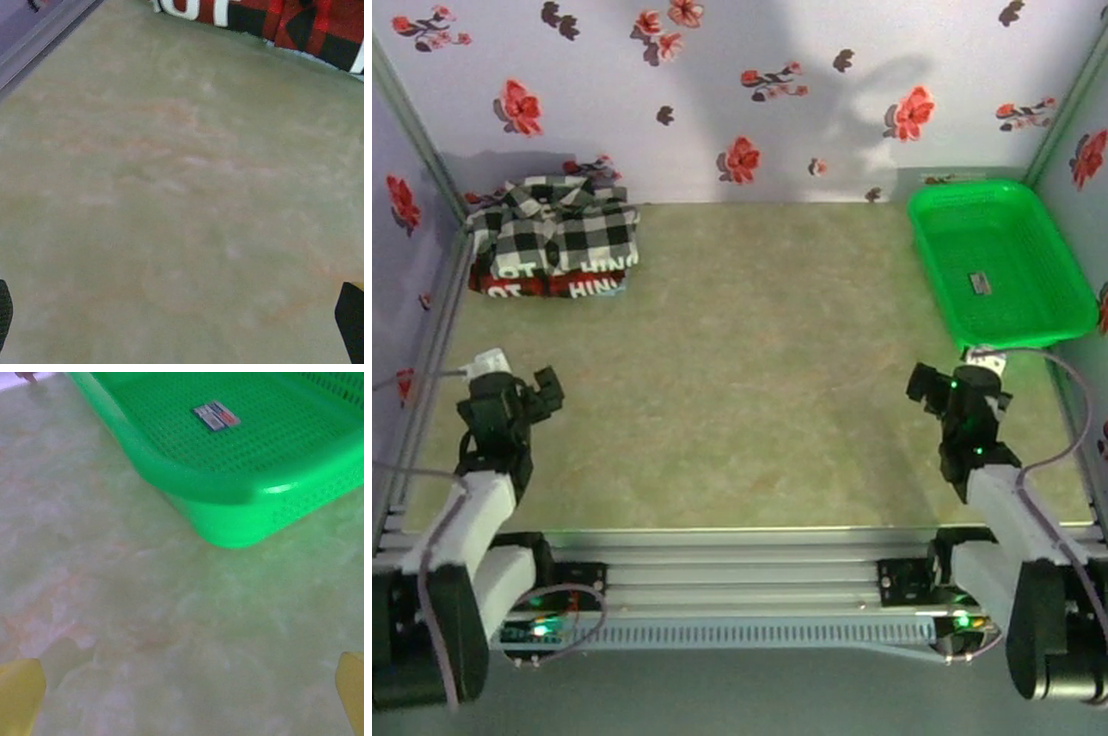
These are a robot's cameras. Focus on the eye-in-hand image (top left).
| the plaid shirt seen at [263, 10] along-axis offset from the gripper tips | 21 centimeters |
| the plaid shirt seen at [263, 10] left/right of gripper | right |
